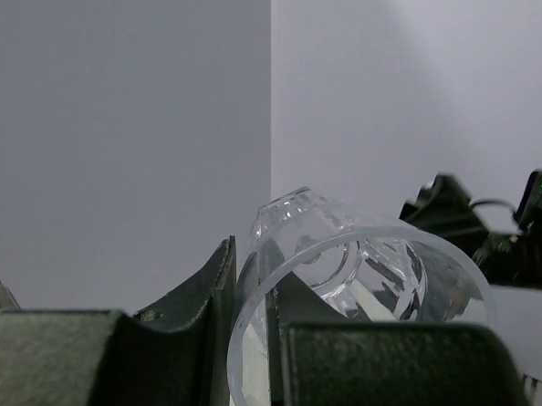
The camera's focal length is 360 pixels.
> Estimate how far pixel <187, 116> lies from pixel <103, 284> in the physical scene.
16.2 inches
> Does pixel <206, 168> or pixel <118, 185> sit farther from the camera?
Pixel <206, 168>
> Let me know whether pixel <107, 169> is farther from the camera than 15 inches. (Y/N)
Y
> What's the spatial distance between pixel <417, 36> and pixel <102, 136>?
26.0 inches
> Please estimate how far pixel <206, 168> lies from pixel <107, 169>.
10.0 inches
> What is the depth value of pixel <103, 284>?
29.4 inches
> what is distance of pixel <102, 136> to the camera
26.9 inches
> Estimate how far from the lens pixel <187, 116> is.
32.2 inches
